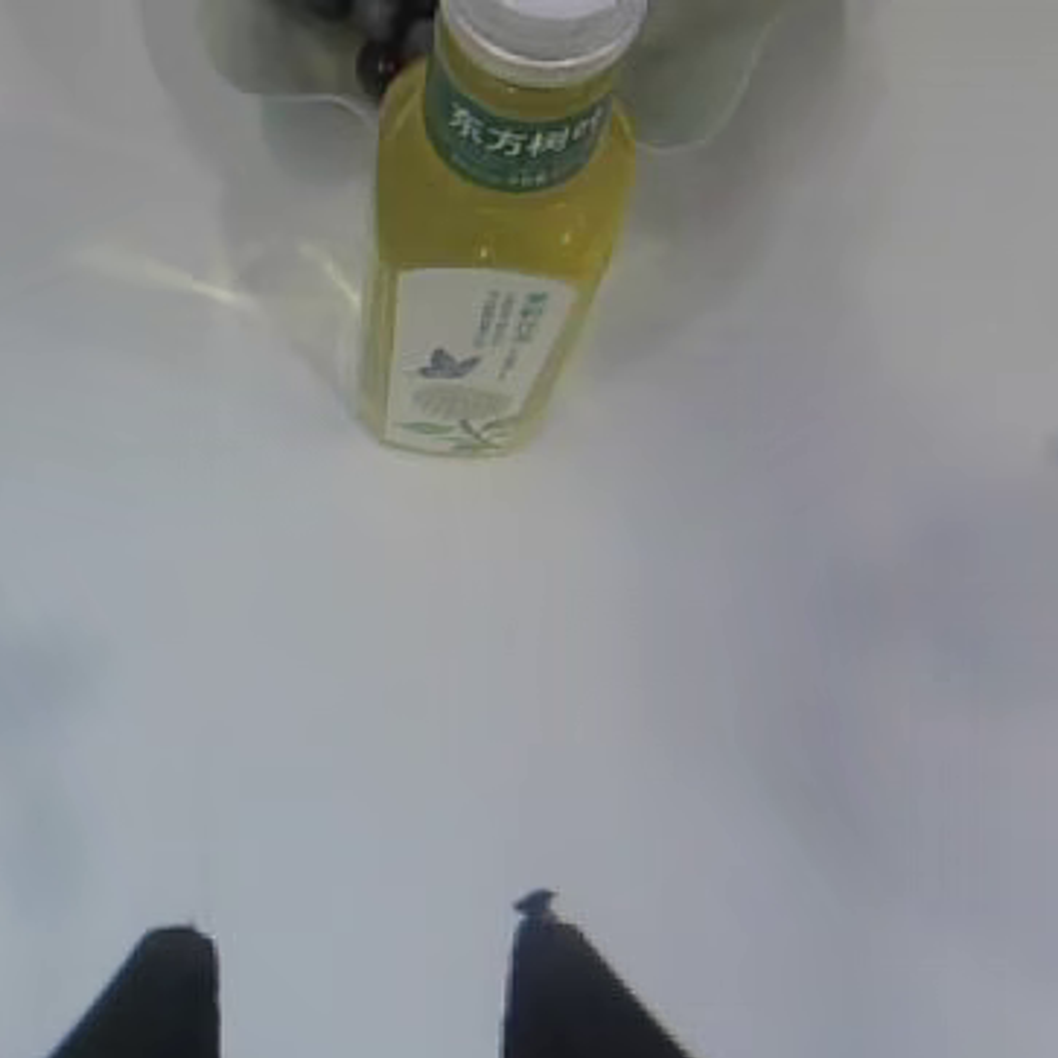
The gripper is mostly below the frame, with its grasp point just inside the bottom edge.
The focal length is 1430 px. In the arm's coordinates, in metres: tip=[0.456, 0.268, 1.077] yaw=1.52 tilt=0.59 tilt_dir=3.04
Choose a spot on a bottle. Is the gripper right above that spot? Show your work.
Bottle: at (502, 132)
Where the gripper would land: (307, 991)
Offset right in the picture: about 0.037 m
Offset up in the picture: about 0.178 m
Picture right, in the arm's axes = (cos(yaw), sin(yaw)) = (cos(1.52), sin(1.52)) = (0.051, 0.999)
Picture up, in the arm's axes = (-sin(yaw), cos(yaw)) = (-0.999, 0.051)
Move = offset right * picture right + offset up * picture up = 0.037 * (0.051, 0.999) + 0.178 * (-0.999, 0.051) = (-0.176, 0.046) m
Target = tip + move = (0.456, 0.268) + (-0.176, 0.046) = (0.280, 0.314) m
Length of the move = sqrt((-0.176)^2 + 0.046^2) = 0.182 m
Lined up (within 0.02 m)? 0.182 >= 0.02, so no
